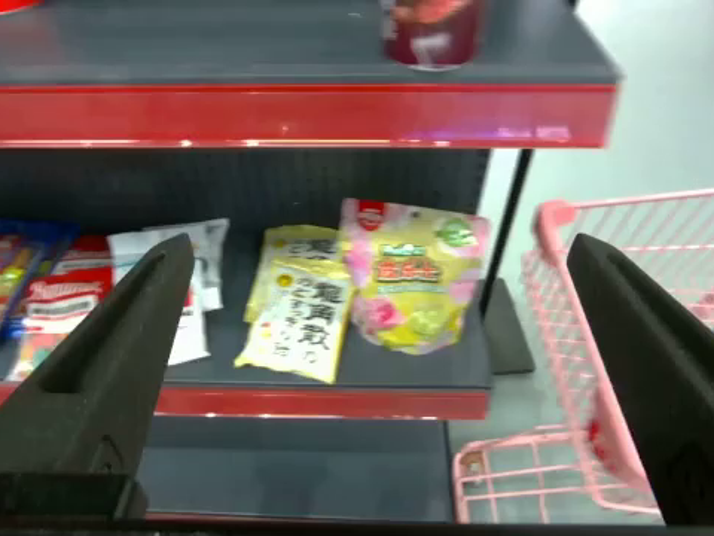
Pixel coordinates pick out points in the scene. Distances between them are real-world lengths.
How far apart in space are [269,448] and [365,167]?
0.583m

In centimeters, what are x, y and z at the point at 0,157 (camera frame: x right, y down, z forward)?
(-52.7, -16.4, 70.8)

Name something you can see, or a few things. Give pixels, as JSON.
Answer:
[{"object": "cart", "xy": [640, 222]}]

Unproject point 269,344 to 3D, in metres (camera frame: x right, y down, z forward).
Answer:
(-0.115, 0.101, 0.639)

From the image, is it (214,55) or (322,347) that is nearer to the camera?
(214,55)

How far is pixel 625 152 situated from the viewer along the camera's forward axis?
1.865 metres

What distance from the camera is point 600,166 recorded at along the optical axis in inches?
71.26

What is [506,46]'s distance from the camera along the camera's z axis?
0.348m

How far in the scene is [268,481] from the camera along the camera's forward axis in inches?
36.25

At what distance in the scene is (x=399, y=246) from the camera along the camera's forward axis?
1.888ft

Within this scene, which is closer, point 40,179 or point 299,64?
point 299,64

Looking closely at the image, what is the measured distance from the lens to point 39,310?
2.157ft

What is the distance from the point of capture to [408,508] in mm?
896

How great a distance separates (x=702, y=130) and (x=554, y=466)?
162.8cm

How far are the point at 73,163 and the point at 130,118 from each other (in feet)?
1.548

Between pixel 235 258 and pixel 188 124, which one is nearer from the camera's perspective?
pixel 188 124

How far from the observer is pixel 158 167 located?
71.7 centimetres

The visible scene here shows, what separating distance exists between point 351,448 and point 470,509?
0.246m
